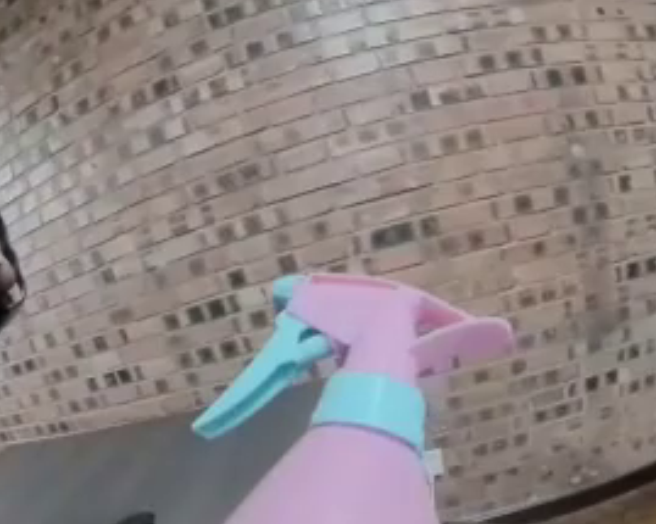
The camera sees the point at 601,106 at a depth of 34.7 in.
The point at 530,388 is at a depth of 37.6 in.
The point at 469,500 is at a depth of 39.1 in.
The point at 84,40 appears at a camera distance of 35.0 in.
The distance separating the point at 84,40 and the point at 110,181 is roughly 17.6 in.
The estimated depth of the point at 401,64 from the camera is 35.0 in.
